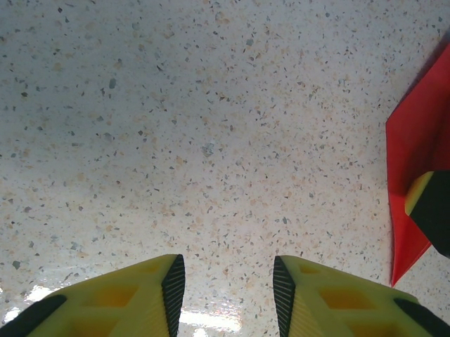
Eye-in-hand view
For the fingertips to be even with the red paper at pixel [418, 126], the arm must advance fifteen centimetres.
